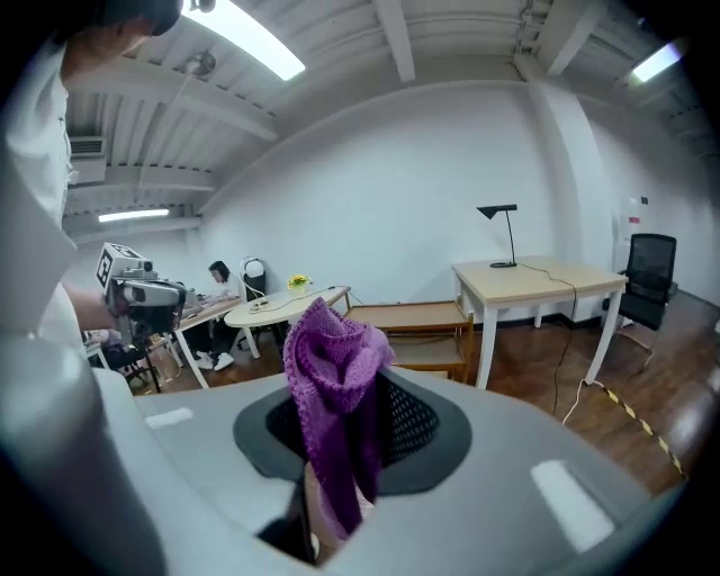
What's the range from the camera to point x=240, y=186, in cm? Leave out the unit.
217.2
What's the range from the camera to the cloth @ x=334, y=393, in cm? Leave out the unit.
7.5
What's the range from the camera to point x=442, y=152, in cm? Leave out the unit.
129.0
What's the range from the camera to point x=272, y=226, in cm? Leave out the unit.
208.0
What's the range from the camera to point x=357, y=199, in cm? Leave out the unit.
165.7
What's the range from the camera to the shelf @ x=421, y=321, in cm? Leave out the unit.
70.2
